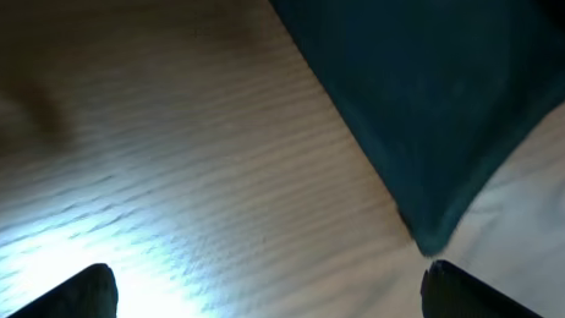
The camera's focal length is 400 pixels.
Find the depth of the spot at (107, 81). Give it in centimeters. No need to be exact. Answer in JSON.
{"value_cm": 12}
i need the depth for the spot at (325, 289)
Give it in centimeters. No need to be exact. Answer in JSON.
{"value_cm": 19}
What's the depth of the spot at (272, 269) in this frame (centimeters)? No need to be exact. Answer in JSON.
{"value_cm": 17}
